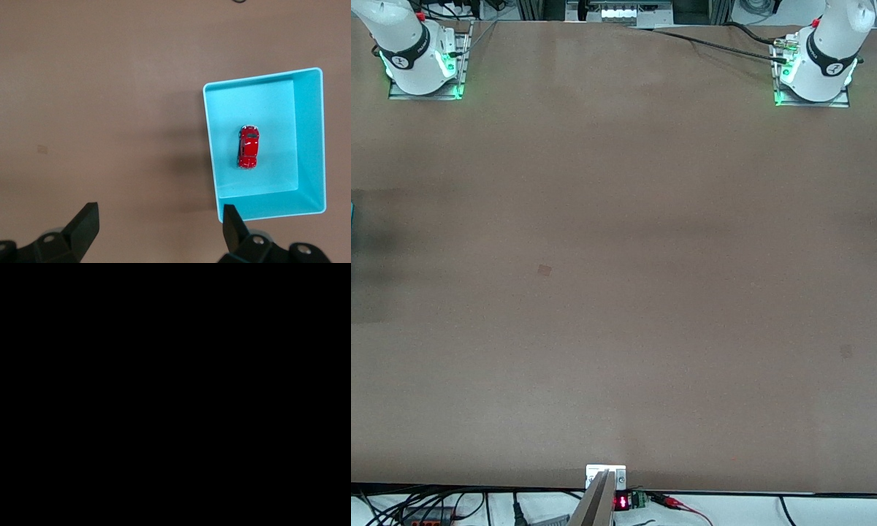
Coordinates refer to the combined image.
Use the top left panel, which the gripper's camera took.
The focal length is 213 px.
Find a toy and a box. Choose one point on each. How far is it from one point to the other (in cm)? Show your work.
Toy: pixel (247, 147), depth ≈ 51.6 cm
Box: pixel (311, 131), depth ≈ 48.1 cm
Difference across the image ≈ 14.0 cm
Depth difference = 51.6 - 48.1 = 3.5 cm
Distance = sqrt(difference across the image^2 + depth difference^2) = sqrt(14.0^2 + 3.5^2) = 14.4 cm
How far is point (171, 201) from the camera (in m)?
0.589
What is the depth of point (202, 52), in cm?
52.0
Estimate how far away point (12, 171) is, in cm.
59.8
